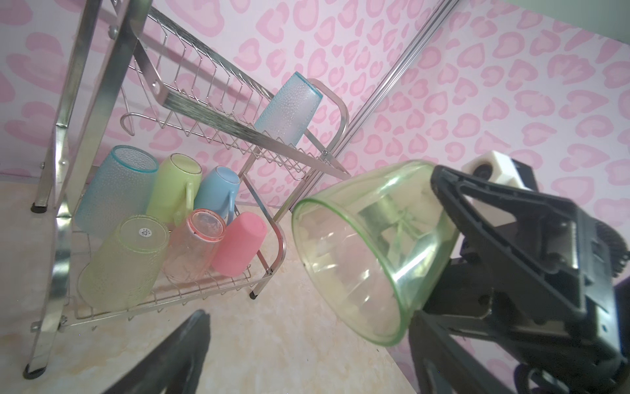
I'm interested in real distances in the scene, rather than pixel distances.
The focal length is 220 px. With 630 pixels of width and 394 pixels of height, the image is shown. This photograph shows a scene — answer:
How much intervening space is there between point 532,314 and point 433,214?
0.202 feet

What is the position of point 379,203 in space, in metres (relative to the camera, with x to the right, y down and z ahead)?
(0.037, 0.003, 0.110)

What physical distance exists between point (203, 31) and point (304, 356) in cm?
63.2

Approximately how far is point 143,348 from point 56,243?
0.191 meters

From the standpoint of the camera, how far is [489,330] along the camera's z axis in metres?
0.130

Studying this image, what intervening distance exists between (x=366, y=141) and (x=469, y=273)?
73.4cm

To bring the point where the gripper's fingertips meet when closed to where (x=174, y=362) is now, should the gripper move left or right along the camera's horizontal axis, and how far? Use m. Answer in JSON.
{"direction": "left", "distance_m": 0.042}

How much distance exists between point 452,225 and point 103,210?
0.402 metres

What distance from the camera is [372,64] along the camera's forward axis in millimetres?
716

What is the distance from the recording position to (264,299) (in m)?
0.506

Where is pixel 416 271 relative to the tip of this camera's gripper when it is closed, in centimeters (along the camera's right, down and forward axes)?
(5.1, -1.9, 0.7)

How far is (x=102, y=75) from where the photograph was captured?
0.545 ft

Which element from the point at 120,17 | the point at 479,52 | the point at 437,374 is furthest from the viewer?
the point at 479,52

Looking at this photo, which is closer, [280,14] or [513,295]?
[513,295]

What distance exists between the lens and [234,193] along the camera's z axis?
0.462 metres

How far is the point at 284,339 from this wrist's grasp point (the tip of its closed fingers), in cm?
43.7

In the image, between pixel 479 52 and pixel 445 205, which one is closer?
pixel 445 205

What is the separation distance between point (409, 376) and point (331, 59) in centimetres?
91.9

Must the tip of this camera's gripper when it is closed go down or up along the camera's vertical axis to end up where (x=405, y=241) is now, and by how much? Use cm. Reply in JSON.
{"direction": "up", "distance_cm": 3.1}

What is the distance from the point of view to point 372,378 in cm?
54.6

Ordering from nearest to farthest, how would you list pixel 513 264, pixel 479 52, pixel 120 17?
pixel 513 264
pixel 120 17
pixel 479 52

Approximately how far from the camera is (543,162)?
577 mm

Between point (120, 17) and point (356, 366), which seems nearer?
point (120, 17)

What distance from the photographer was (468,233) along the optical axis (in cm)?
11.5

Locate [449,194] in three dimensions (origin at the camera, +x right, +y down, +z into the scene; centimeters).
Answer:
(7.6, -0.1, 11.6)

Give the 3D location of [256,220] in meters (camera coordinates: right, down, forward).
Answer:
(-0.096, 0.042, 0.421)

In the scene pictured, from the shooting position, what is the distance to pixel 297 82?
13.35 inches
